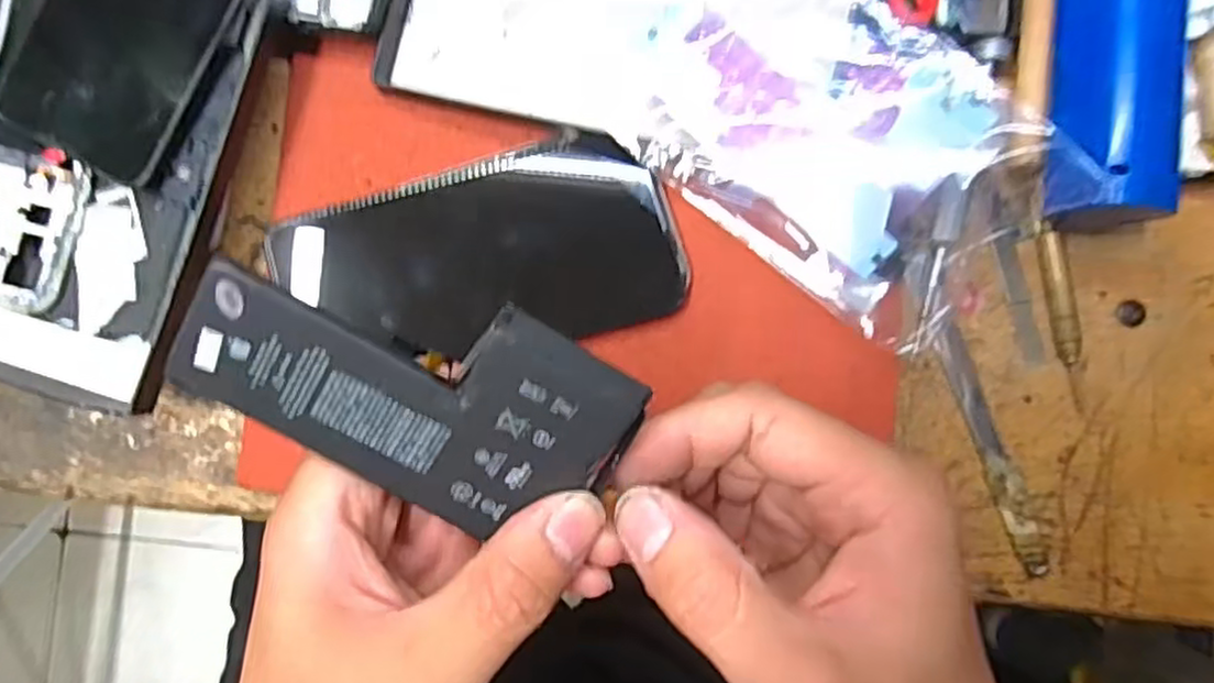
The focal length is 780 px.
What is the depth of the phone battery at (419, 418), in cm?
19.6
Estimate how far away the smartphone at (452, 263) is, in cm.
30.0
